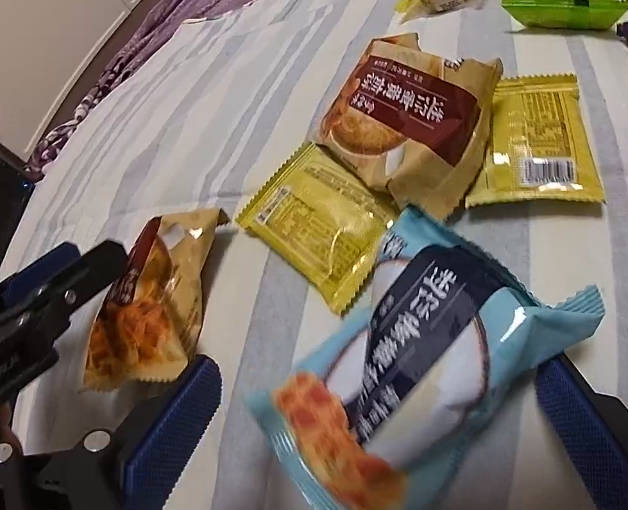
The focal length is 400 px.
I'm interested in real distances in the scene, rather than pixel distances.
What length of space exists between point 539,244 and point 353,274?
0.073 metres

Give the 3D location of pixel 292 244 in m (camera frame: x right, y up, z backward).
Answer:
(-0.010, 0.005, -0.172)

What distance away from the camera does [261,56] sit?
1.100 feet

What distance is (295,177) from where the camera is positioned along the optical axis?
19.0 cm

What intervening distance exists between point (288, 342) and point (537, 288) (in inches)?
3.95

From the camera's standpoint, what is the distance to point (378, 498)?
9.9 centimetres

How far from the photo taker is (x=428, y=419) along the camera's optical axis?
93mm

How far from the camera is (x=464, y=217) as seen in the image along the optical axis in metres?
0.148

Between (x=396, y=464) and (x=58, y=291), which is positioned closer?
(x=396, y=464)

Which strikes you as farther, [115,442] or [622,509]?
[115,442]

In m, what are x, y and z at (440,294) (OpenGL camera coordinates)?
(0.034, -0.011, -0.102)

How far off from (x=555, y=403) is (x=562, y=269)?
0.169ft

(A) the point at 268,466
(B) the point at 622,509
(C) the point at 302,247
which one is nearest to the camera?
(B) the point at 622,509

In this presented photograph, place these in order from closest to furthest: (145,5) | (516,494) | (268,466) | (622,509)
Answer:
(622,509), (516,494), (268,466), (145,5)

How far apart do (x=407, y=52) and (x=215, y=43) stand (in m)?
0.488

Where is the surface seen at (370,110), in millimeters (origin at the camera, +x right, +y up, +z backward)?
(23, 62, -160)

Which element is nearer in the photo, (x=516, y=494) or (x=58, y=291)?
(x=516, y=494)

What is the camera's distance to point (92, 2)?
2.174ft

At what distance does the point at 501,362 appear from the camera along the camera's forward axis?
87mm

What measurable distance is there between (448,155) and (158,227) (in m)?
0.146

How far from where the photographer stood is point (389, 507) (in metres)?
0.098

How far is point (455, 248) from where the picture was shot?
0.109 meters

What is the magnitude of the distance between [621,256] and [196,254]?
0.607 ft
